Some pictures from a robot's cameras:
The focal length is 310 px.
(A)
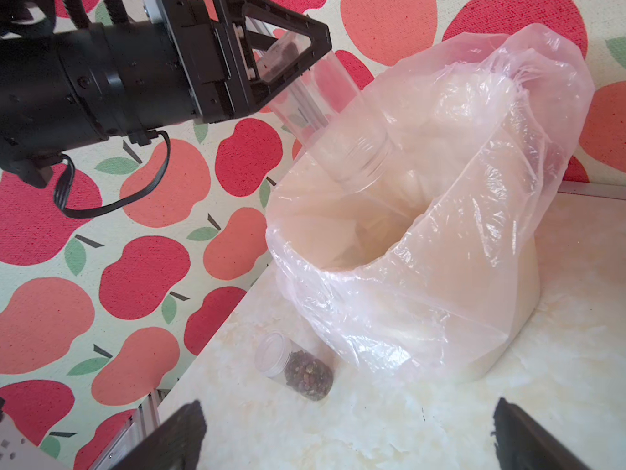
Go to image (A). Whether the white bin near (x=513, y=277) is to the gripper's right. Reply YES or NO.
YES.
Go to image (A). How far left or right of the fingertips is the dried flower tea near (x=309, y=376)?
Left 5.7 cm.
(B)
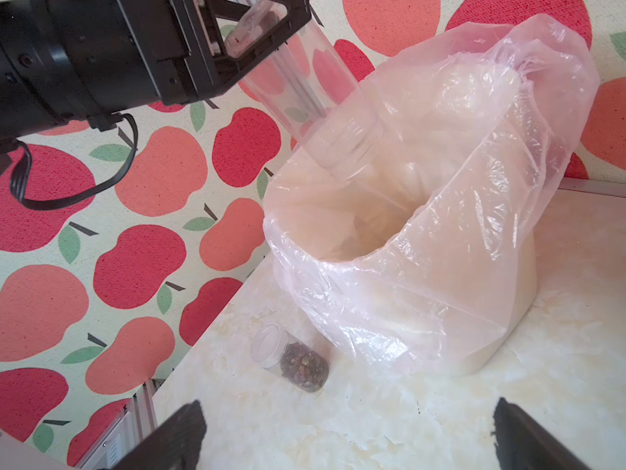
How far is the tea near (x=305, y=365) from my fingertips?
37.1 cm.
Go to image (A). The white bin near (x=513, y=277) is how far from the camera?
18.6 cm.
